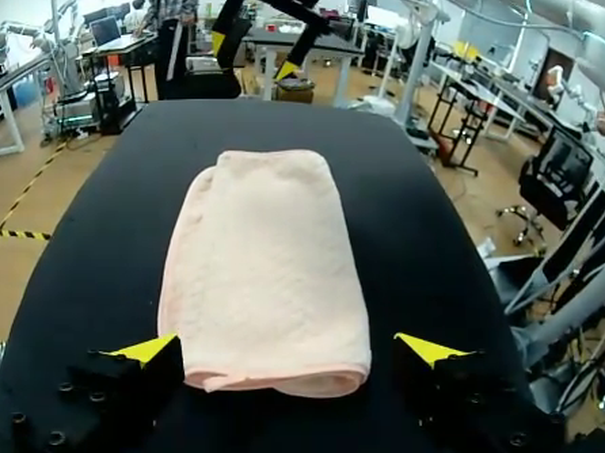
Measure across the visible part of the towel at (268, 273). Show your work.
Real span ~ 21.3 cm
Endpoints: (164, 273), (356, 273)
Span in pixels = 356 - 164 = 192 px
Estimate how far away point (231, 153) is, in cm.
43.3
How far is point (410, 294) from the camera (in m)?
0.330
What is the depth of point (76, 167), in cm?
155.3
